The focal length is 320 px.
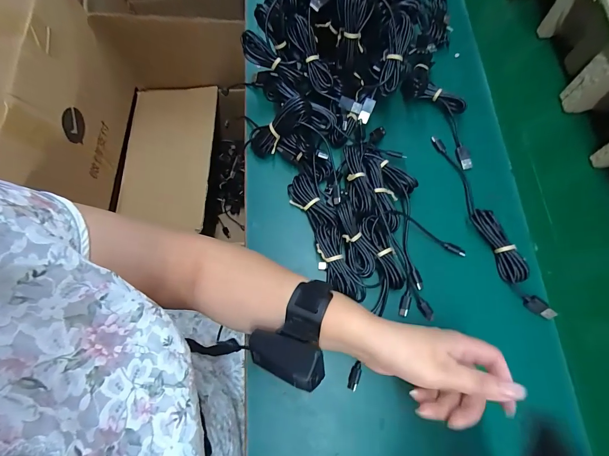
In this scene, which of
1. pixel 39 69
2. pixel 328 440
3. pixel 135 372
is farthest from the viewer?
pixel 39 69

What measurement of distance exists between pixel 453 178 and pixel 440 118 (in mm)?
85

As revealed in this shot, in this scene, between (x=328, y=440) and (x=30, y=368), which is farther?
(x=328, y=440)

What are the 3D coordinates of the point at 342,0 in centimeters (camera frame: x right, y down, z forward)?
(4.4, -26.2, 36.3)

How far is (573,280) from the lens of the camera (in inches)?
18.37

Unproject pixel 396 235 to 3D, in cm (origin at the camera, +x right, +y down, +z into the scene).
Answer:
(11.3, 0.9, 38.7)

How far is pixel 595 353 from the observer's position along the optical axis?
1.412ft

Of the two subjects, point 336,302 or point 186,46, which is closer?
point 336,302

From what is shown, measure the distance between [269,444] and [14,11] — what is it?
0.657 m

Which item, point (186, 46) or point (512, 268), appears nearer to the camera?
point (512, 268)

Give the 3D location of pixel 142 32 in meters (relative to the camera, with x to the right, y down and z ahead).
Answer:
(-0.297, -0.359, 0.578)

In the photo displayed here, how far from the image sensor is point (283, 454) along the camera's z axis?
1.038 feet

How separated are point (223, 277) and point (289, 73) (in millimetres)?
272

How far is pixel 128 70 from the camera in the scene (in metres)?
0.662

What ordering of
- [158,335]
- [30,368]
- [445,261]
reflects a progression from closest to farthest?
[30,368] < [158,335] < [445,261]

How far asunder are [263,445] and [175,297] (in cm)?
17.5

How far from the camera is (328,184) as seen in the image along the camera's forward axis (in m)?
0.398

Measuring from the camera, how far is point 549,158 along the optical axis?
0.499 metres

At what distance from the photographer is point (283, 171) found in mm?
420

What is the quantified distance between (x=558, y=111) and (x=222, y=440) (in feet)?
2.111

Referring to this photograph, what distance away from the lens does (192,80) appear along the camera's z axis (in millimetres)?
688

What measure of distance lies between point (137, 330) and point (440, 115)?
0.432 m

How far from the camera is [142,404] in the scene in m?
0.213
